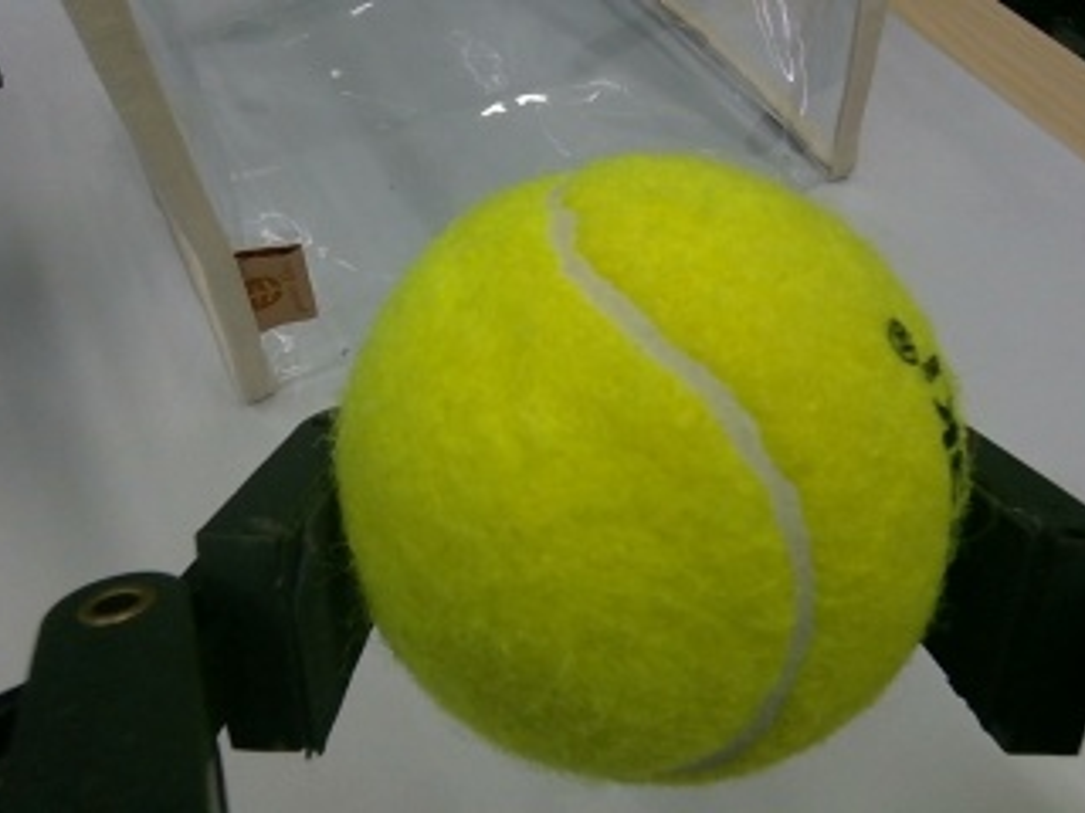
To grasp the small brown label, what opening width is needed (inches)? Digits only. -> 0.7
How far back from the lens is the tennis ball (inches)? Digits only. -> 2.1
Estimate the distance from the camera to the small brown label. Answer in inches. Digits only. -> 7.8
